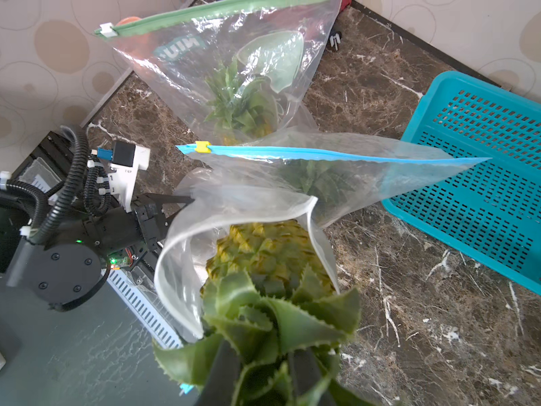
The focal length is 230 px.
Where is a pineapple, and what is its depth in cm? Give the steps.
Position in the image: (243, 112)
Edge pixels: (209, 114), (264, 90)
Size in pixels = √((264 − 209)² + (114 − 90)²) = 60 px
Actual size ≈ 8.6 cm
Distance from the camera = focal length × actual size ÷ size in pixels = 230 × 8.6 ÷ 60 = 33.0 cm
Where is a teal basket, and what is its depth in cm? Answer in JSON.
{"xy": [510, 212], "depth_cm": 44.1}
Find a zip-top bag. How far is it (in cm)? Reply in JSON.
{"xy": [226, 58], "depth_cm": 27.9}
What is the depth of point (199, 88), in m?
0.306
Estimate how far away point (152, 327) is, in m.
0.477
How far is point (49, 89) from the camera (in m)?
0.538
